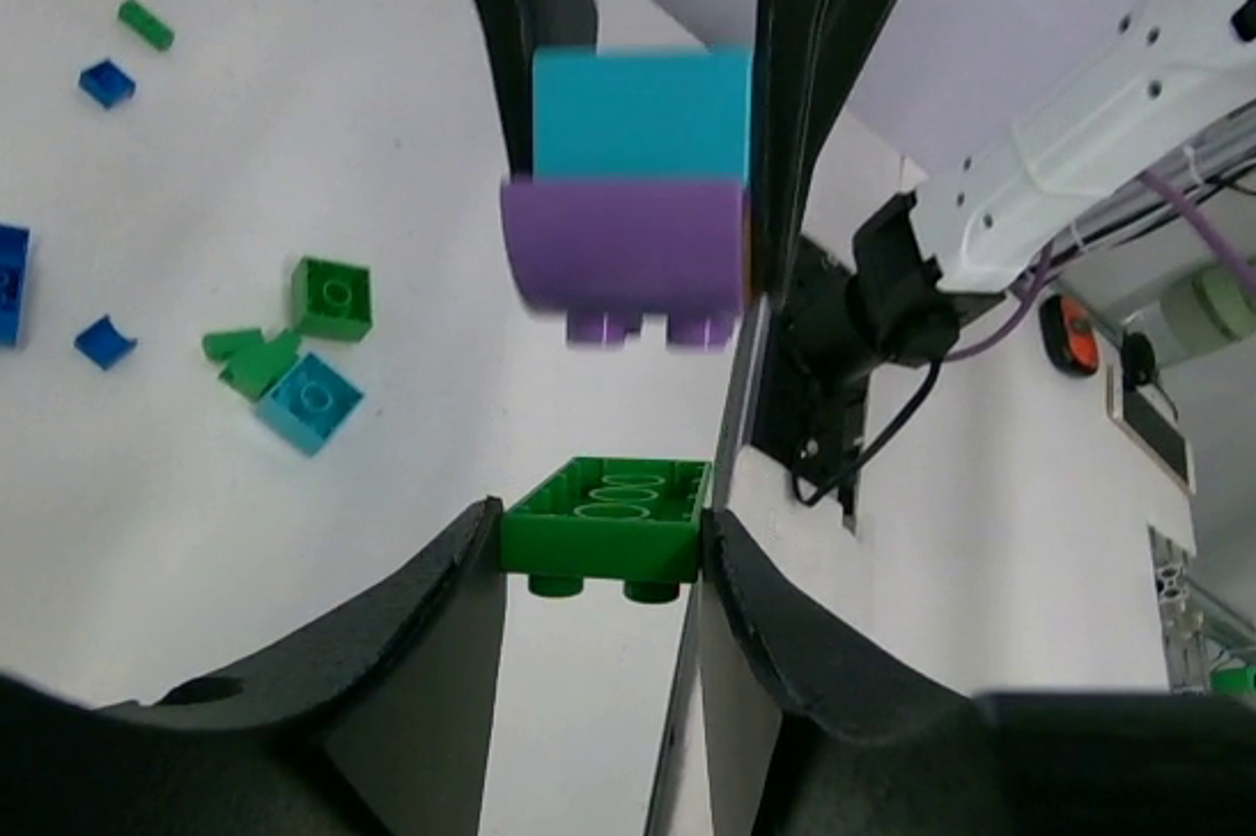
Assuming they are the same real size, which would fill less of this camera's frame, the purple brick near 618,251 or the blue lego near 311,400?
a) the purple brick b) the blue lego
b
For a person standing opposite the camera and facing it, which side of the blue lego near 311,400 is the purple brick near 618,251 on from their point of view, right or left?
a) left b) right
a
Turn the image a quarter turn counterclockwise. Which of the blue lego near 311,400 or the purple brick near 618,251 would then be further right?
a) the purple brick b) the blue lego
b
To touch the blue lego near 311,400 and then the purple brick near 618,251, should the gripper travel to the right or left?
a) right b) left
a
